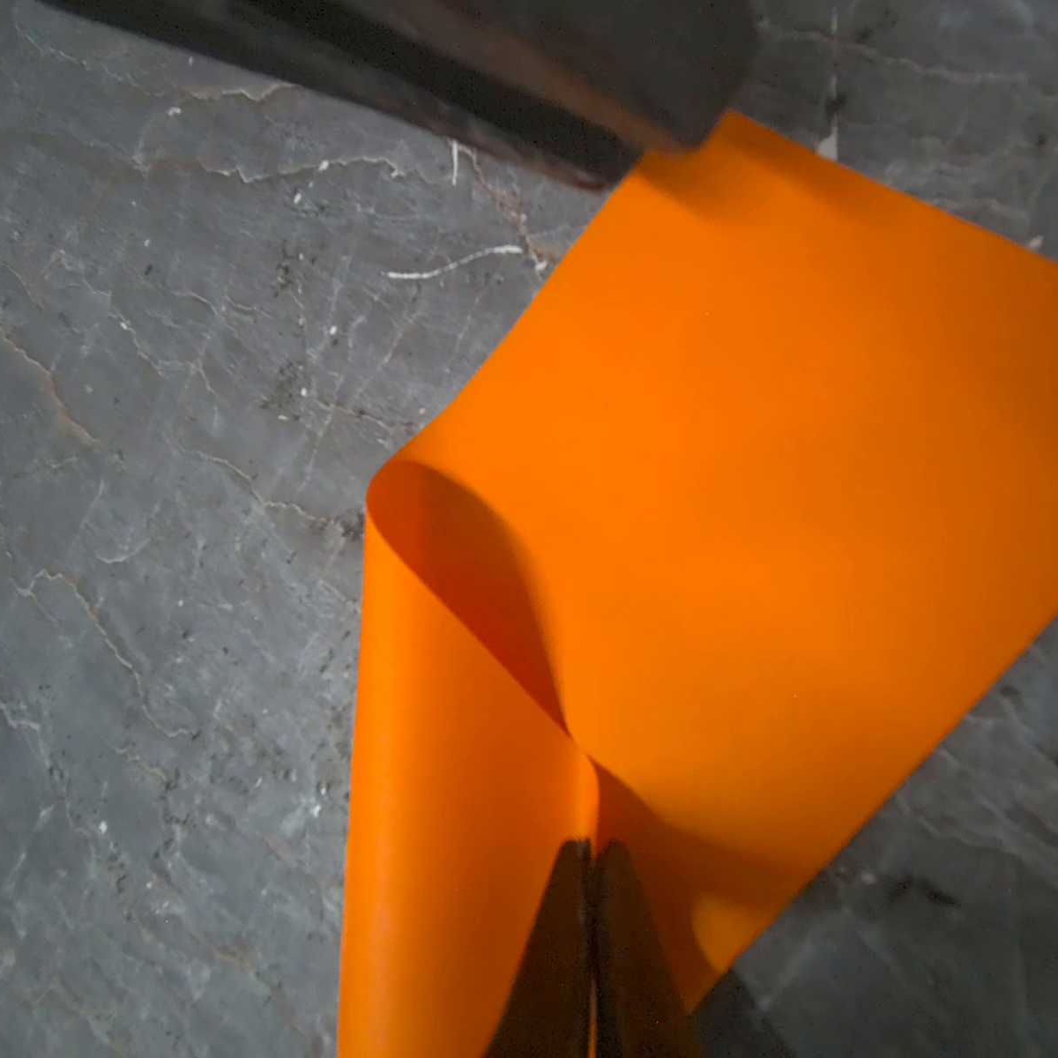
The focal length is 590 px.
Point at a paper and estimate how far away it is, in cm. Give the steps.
Position in the image: (791, 439)
Opposite edges: (340, 997), (988, 232)
Apparent size = √((988 - 340)² + (997 - 232)²) = 1003 px
Real size ≈ 15.7 cm
Depth = focal length · real size / apparent size = 590 · 15.7 / 1003 = 9.2 cm
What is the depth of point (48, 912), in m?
0.14
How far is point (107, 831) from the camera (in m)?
0.14
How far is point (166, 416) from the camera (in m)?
0.15
